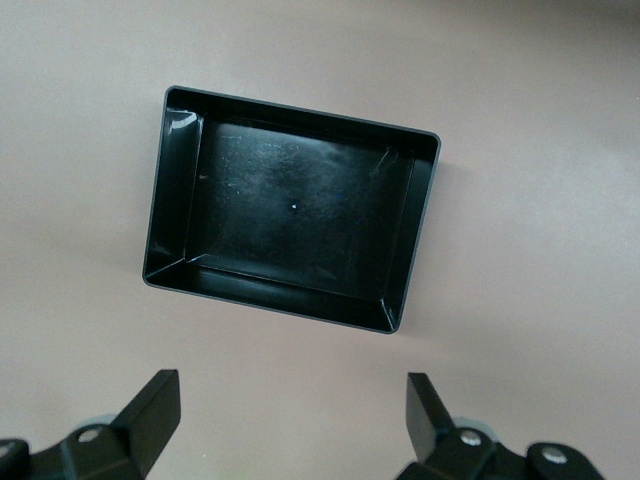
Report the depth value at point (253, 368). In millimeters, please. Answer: 591
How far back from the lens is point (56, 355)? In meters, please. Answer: 0.605
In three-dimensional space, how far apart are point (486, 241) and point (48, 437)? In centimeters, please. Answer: 75.5
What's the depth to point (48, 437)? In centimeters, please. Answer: 62.6
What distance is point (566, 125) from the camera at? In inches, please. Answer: 20.4
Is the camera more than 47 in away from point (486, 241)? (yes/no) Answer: No
